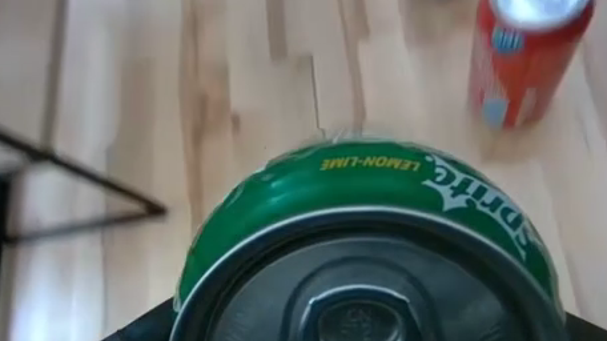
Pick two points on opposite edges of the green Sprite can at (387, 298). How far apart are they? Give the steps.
Physical size ≈ 5.8 cm
Edge pixels: (176, 298), (557, 298)
Size in the image = 557 - 176 = 381 px
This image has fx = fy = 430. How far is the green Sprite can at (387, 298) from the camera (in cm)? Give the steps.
Depth = focal length × physical size / size in the image = 430 × 5.8 / 381 = 6.5 cm
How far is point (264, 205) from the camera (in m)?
0.07
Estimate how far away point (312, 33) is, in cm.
42.2
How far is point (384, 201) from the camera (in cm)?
6.2
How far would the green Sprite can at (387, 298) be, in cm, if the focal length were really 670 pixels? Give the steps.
Depth = focal length × physical size / size in the image = 670 × 5.8 / 381 = 10.2 cm
